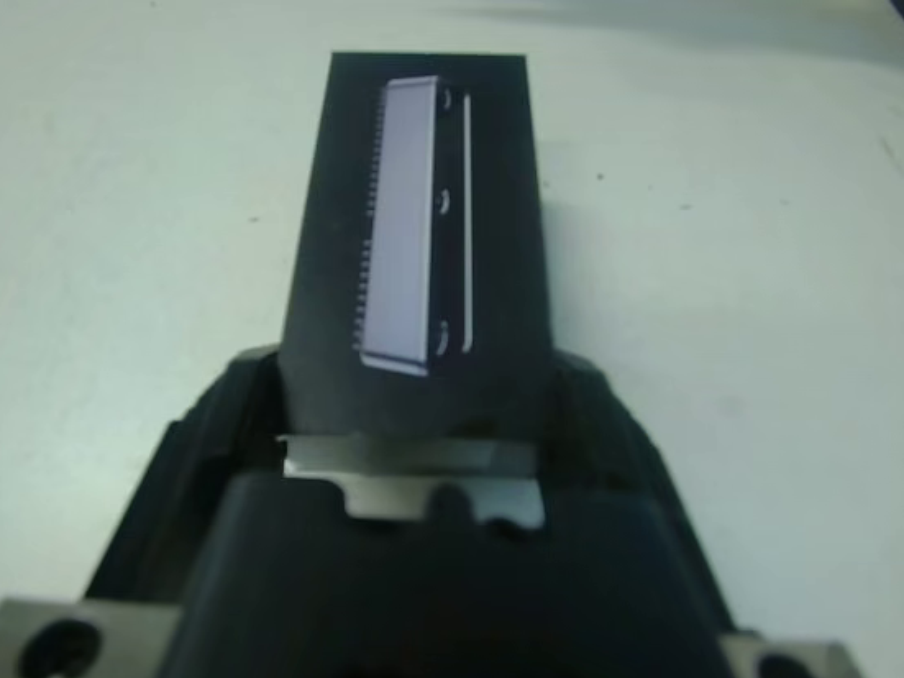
the lid grasp width:
5.4 centimeters.
